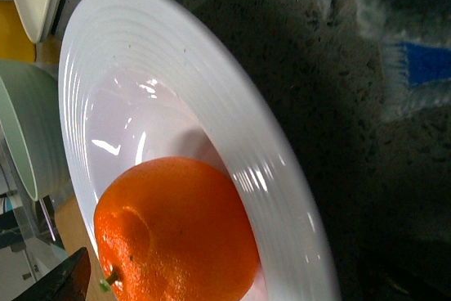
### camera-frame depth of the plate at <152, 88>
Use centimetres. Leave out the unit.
14.6

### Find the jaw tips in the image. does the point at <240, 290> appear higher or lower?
lower

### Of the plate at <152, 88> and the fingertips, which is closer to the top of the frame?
the plate at <152, 88>

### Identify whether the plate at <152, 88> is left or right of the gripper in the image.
left

